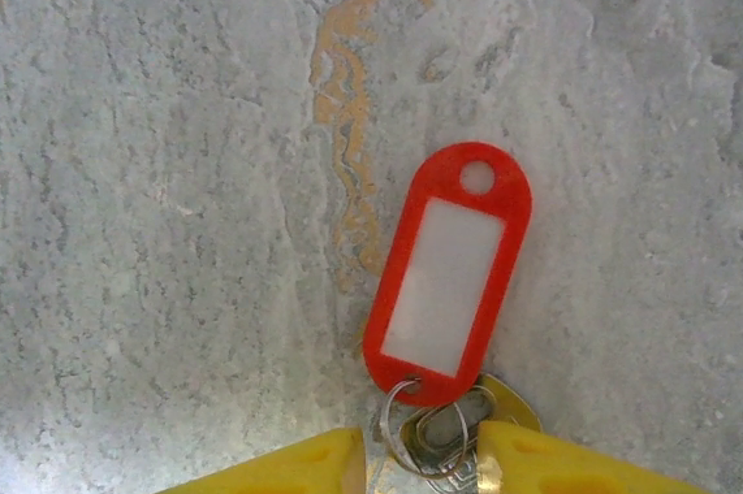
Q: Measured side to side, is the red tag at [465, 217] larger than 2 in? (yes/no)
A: No.
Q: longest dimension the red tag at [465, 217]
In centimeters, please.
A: 5 cm.
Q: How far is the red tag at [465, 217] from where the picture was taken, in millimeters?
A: 91 mm.
